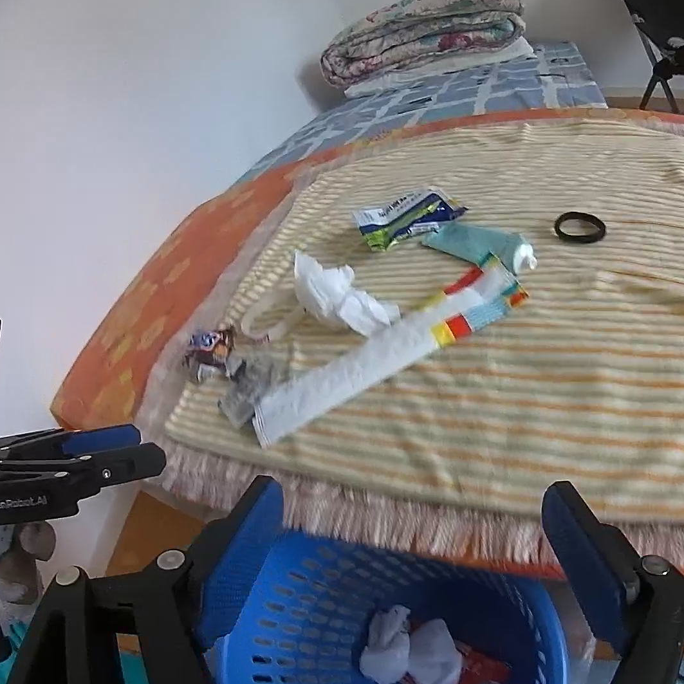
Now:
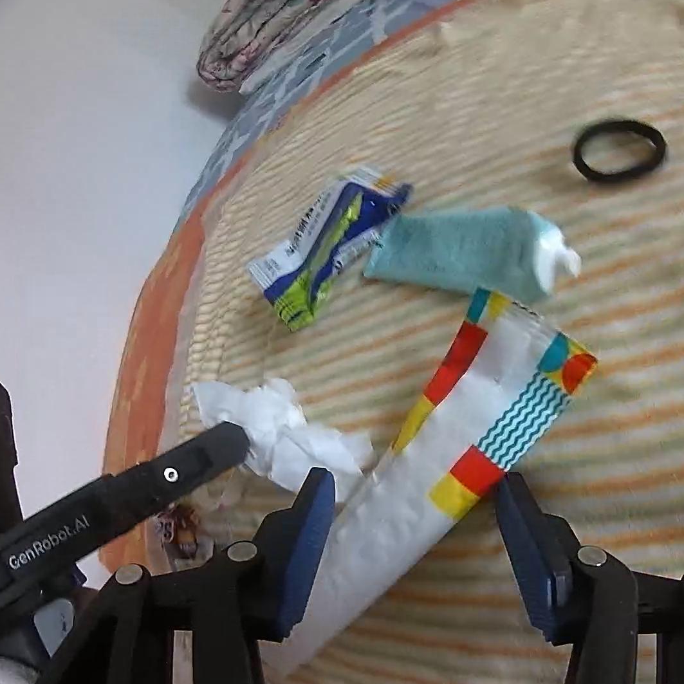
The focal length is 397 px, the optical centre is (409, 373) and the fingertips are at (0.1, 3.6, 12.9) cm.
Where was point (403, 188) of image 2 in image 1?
[463, 209]
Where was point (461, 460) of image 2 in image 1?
[453, 319]
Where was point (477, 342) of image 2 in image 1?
[478, 275]
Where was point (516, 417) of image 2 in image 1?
[484, 310]
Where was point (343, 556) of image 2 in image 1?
[366, 352]
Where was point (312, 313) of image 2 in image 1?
[385, 248]
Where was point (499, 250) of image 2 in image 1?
[500, 249]
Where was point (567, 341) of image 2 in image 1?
[516, 284]
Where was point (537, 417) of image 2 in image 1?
[494, 313]
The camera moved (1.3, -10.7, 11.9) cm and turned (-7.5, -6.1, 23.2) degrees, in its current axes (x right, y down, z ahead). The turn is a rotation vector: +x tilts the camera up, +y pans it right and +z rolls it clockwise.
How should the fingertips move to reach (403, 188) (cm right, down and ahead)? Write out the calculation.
Same point in image 1: (463, 209)
Lens distortion: too large to triangulate
Depth by eye ≈ 18.5 cm
Right of the camera ≈ -0.3 cm
Down from the camera ≈ -9.3 cm
Offset = (right, down, depth) - fingertips = (-0.3, -9.3, 18.5) - (0.1, 3.6, 12.9) = (-0.4, -12.9, 5.6) cm
Would the fingertips close on that exact spot? no
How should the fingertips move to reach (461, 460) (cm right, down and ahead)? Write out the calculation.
Same point in image 1: (453, 319)
Lens distortion: small
Corrected for the turn = (453, 319) rotated by (7.5, 6.1, -23.2) degrees = (460, 243)
Parallax in y = 243 - 460 = -217 px
Pixels from centre = 243 - 373 = -130 px
Depth = (focal length * move down - pixels from centre * move ahead) / parallax = (397 * (-10.7) - (-130) * 11.9) / (-217) = (-4247.9 - (-1547)) / (-217) = -2700.9 / (-217) = 12.4 cm
Right of the camera = (x - centre x) * depth / focal length = (461 - 409) * 12.4 / 397 = 1.6 cm
Down from the camera = (y - centre y) * depth / focal length = (460 - 373) * 12.4 / 397 = 2.7 cm
Offset = (right, down, depth) - fingertips = (1.6, 2.7, 12.4) - (0.1, 3.6, 12.9) = (1.5, -0.9, -0.5) cm
Would the fingertips close on that exact spot? yes
